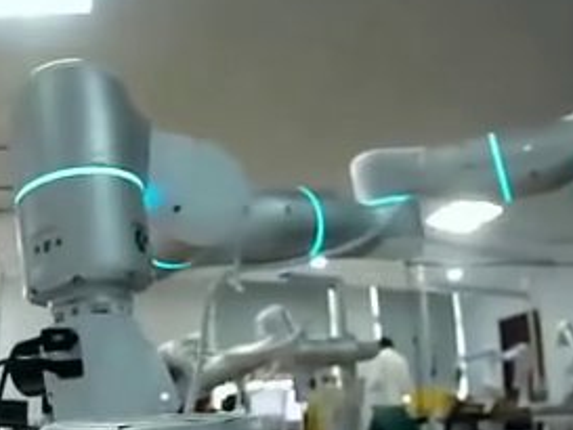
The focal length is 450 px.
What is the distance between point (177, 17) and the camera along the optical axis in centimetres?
197.3

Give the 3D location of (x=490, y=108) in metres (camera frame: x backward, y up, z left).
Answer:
(-2.756, 0.781, -1.404)

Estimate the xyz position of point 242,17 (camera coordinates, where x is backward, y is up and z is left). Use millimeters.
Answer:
(-2035, 976, 155)

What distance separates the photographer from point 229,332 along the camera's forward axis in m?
4.513

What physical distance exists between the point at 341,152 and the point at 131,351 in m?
3.077

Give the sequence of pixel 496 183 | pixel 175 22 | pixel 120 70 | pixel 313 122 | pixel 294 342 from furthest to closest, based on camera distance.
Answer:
pixel 313 122
pixel 120 70
pixel 175 22
pixel 294 342
pixel 496 183

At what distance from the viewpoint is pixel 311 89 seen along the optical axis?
2.594 meters

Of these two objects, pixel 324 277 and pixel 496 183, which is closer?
pixel 496 183

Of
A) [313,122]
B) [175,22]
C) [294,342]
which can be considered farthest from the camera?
[313,122]

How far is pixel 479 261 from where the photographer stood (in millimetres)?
4960

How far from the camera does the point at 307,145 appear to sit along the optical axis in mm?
3144

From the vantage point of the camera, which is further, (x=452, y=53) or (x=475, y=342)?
(x=475, y=342)

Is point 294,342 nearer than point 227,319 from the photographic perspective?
Yes

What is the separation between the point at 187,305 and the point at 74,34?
329.8 cm

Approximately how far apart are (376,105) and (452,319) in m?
2.978

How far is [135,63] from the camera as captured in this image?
2.202 m

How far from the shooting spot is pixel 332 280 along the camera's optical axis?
5077 mm

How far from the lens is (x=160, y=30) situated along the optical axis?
79.71 inches

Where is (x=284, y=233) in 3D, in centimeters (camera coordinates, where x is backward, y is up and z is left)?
(-52.1, -2.2, 0.2)

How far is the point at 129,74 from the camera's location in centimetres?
226.7

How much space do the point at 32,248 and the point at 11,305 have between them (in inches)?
177.11

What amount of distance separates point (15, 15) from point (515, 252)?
520.5 centimetres

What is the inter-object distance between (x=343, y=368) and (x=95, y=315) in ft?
6.364
